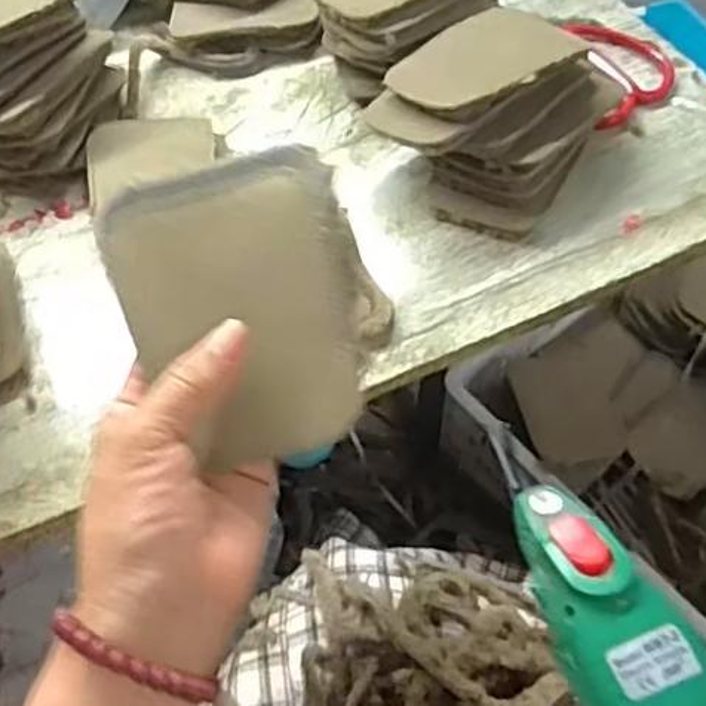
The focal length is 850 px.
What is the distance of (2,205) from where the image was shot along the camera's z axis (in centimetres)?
57.7

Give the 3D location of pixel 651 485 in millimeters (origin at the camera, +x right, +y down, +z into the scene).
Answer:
(301, 133, 906)

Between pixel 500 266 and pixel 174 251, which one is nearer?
pixel 174 251

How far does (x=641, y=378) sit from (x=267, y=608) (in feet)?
2.064

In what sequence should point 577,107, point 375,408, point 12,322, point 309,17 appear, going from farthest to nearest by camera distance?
point 375,408 > point 309,17 > point 577,107 > point 12,322

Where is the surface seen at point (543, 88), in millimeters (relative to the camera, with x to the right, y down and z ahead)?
(117, -164, 530)

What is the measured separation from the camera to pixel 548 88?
0.533 m

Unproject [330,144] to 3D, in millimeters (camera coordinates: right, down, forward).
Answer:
(-17, -151, 611)

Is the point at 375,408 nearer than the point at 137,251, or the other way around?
the point at 137,251

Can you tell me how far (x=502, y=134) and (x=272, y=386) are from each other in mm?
275

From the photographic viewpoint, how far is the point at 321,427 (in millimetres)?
331

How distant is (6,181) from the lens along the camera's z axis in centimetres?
58.1

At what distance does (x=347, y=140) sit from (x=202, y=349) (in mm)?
333

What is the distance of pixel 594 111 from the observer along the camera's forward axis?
1.865 ft

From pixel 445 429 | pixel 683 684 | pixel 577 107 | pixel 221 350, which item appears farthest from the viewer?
pixel 445 429

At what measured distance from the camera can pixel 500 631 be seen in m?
0.419

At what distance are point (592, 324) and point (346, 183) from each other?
53.8 centimetres

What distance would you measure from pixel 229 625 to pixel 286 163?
0.184 m

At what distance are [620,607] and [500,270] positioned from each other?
289 millimetres

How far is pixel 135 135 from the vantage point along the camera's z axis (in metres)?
0.587

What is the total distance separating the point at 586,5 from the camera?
0.692 meters

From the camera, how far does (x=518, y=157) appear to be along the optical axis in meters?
0.534
